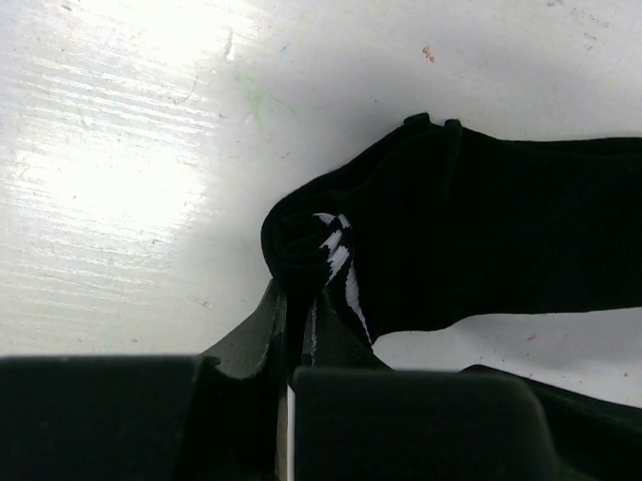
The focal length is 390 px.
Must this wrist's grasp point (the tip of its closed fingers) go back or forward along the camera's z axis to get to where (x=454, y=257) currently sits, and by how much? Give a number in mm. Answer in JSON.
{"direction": "forward", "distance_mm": 23}

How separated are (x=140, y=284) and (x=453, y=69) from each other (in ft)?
0.488

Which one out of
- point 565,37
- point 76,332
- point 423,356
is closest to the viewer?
point 565,37

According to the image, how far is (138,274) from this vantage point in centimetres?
15.9

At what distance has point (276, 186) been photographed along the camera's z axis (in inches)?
6.02

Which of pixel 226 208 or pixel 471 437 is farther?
pixel 226 208

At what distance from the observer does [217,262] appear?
16.2 cm

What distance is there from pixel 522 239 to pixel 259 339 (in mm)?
135

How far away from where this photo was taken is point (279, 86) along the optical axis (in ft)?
0.457

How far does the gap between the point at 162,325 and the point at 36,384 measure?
0.479 feet

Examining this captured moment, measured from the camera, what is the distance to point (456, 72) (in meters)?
0.145

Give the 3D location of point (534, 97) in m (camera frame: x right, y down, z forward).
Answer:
(0.084, -0.057, 0.153)

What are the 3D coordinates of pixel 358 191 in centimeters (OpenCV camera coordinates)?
(1.5, -2.0, 15.3)

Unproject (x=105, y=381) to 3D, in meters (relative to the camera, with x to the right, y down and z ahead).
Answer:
(-0.018, 0.012, 0.033)

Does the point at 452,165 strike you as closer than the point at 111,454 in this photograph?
No

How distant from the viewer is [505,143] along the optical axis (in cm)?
15.7

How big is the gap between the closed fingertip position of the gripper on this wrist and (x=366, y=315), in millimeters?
39

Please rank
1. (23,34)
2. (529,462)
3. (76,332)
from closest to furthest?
(529,462) → (23,34) → (76,332)

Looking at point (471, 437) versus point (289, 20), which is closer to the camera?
point (471, 437)

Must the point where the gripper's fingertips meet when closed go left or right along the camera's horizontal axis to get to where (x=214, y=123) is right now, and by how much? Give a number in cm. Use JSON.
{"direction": "left", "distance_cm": 3.2}

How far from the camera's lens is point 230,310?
17.1 centimetres

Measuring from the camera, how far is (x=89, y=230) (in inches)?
5.90

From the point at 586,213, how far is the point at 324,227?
119 mm

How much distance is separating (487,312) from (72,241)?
7.19 inches

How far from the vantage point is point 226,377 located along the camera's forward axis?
0.137 ft

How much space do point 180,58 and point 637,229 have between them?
0.204m

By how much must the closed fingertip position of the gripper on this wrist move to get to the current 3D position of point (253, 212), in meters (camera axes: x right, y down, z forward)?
(-0.020, -0.030, 0.007)
